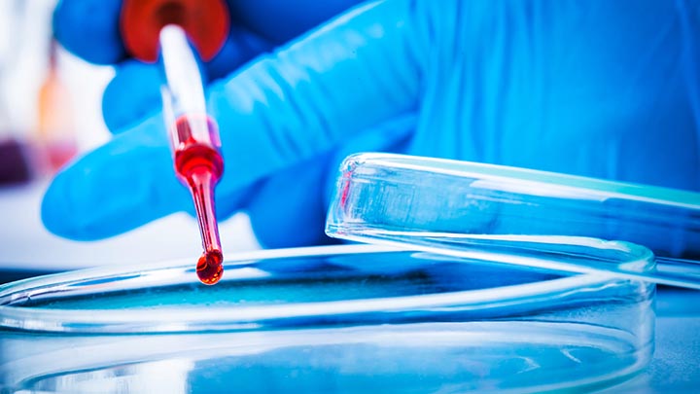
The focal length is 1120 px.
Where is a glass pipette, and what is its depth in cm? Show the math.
Pixel: (192, 141)
Opposite edges: (171, 24), (216, 281)
Apparent span = sqrt((216 - 171)^2 + (281 - 24)^2) = 261 px
Actual span: about 4.0 cm
Depth = focal length * actual span / apparent span = 1120 * 4.0 / 261 = 17.2 cm
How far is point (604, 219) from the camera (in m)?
0.142
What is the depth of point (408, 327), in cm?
13.4
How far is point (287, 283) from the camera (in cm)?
16.2
